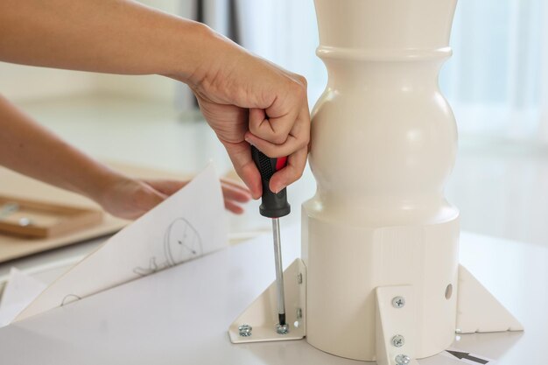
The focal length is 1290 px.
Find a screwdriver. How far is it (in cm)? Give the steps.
Pixel: (274, 211)
Edges: (265, 155), (284, 325)
Size in the image = √((284 - 265)² + (325 - 155)²) = 171 px
Actual size ≈ 13.1 cm
Depth = focal length × actual size / size in the image = 1290 × 13.1 / 171 = 98.8 cm
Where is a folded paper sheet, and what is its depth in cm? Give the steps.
Pixel: (147, 244)
Edges: (16, 319), (222, 200)
Size in the image = √((222 - 16)² + (319 - 200)²) = 238 px
Actual size ≈ 21.1 cm
Depth = focal length × actual size / size in the image = 1290 × 21.1 / 238 = 114.4 cm
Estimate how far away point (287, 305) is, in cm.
102.6
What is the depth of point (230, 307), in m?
1.065
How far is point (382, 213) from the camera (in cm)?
93.7
